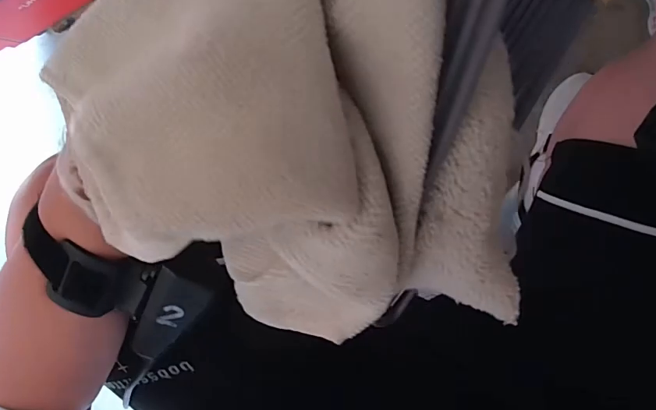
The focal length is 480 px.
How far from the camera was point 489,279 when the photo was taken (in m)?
0.155

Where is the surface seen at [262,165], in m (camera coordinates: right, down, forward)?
(-0.014, -0.009, 0.103)

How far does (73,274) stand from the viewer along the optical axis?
0.209 m

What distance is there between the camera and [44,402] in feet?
0.784

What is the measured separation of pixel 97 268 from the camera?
0.690 feet

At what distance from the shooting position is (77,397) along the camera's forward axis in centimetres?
25.7

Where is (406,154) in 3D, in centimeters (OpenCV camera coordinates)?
(2.0, -1.3, 12.0)

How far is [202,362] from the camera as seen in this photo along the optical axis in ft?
1.009

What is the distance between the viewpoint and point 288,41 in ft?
0.348

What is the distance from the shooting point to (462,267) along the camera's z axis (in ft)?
0.491

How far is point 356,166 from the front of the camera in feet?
0.404

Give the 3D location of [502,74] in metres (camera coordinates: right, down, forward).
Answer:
(0.051, -0.039, 0.131)
